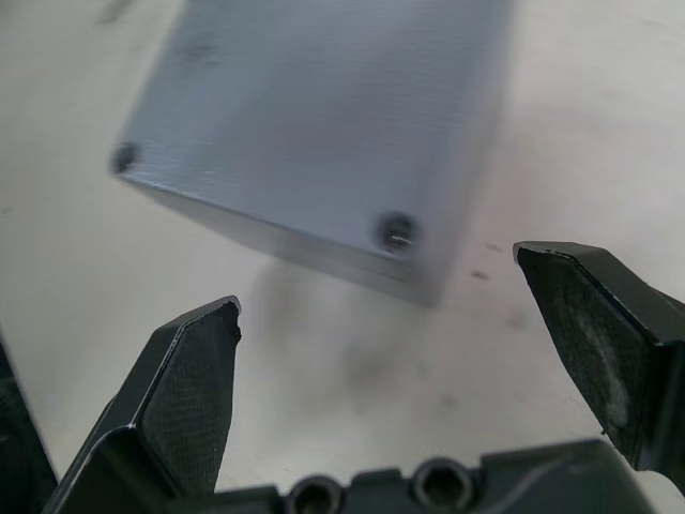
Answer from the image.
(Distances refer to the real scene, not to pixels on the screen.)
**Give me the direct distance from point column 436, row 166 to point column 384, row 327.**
about 6.2 cm

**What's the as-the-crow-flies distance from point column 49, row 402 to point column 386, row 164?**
about 15.1 cm

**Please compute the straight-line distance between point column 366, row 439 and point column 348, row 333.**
about 3.1 cm

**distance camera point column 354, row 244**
about 8.0 cm

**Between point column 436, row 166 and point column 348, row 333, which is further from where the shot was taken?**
point column 348, row 333

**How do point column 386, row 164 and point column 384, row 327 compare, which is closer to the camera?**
point column 386, row 164

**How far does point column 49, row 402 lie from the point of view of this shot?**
about 14.9 cm

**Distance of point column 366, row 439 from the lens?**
about 11.9 cm

